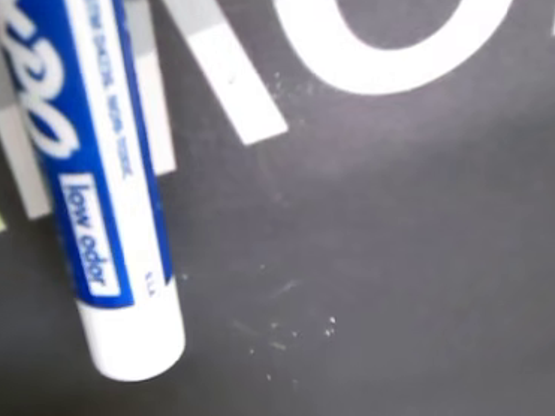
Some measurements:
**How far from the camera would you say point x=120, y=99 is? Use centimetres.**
7.0 cm.

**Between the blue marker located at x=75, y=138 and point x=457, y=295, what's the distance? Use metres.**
0.088 m.

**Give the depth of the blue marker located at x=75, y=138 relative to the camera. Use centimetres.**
6.9 cm.

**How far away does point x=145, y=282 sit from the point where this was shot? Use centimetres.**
8.3 cm.

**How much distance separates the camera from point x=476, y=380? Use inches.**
5.3 in.

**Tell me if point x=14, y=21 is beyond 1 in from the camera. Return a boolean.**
True

